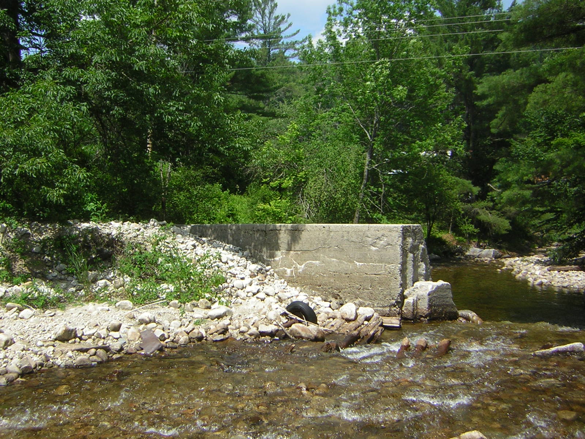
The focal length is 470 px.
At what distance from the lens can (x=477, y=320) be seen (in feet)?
27.2

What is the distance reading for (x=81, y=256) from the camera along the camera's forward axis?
8023 millimetres

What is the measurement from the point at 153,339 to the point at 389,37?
38.4 ft

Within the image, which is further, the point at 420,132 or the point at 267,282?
the point at 420,132

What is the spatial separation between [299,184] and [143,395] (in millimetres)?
8200

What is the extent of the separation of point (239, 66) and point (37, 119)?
659 inches

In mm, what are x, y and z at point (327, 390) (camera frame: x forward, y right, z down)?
(5113, 383, 1855)

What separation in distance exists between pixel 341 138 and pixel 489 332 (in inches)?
353

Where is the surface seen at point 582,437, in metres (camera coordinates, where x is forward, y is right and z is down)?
(4.22, 2.60, 1.95)

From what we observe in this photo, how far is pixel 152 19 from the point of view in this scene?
33.8 ft

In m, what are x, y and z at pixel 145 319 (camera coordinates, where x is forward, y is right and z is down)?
(6.76, -2.11, 1.44)

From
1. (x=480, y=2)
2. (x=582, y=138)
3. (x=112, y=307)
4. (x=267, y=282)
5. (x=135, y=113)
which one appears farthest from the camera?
(x=480, y=2)

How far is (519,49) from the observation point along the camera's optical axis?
10344 millimetres

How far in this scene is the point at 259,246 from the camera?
9.25 meters

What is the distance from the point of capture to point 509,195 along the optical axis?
13547mm

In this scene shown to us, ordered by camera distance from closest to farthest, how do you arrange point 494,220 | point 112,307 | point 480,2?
point 112,307 → point 494,220 → point 480,2

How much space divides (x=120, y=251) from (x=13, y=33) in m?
5.45

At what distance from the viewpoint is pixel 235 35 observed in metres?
23.8

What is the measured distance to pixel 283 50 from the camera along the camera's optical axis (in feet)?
111

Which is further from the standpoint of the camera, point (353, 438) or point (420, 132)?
point (420, 132)

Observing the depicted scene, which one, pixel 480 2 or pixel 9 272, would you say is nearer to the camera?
pixel 9 272

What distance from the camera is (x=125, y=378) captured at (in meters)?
5.30

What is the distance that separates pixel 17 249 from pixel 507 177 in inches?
573
